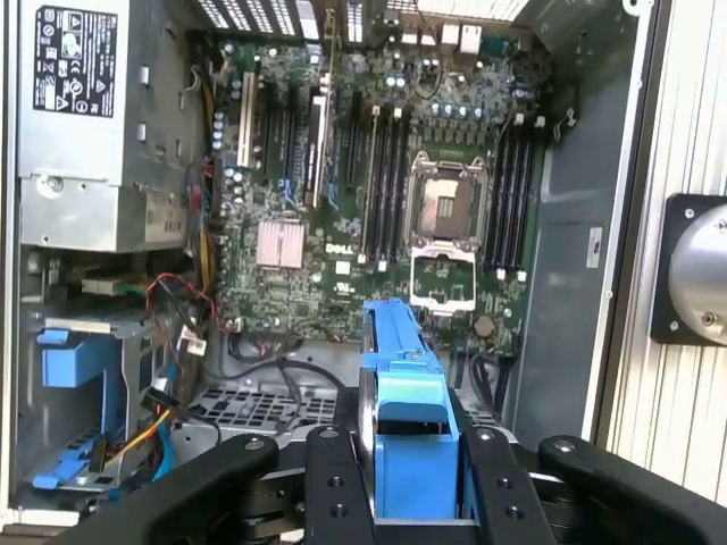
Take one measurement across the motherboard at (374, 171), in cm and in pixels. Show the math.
Real size ≈ 28.8 cm
Opposite edges: (360, 341), (385, 42)
Apparent size = √((385 - 360)² + (341 - 42)²) = 300 px
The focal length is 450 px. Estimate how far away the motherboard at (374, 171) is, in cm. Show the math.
Distance from the camera = focal length × real size / apparent size = 450 × 28.8 / 300 = 43.2 cm
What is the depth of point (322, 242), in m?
0.439
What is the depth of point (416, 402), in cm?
11.8
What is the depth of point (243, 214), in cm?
43.5
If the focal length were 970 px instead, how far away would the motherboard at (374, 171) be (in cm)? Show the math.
Distance from the camera = focal length × real size / apparent size = 970 × 28.8 / 300 = 93.1 cm
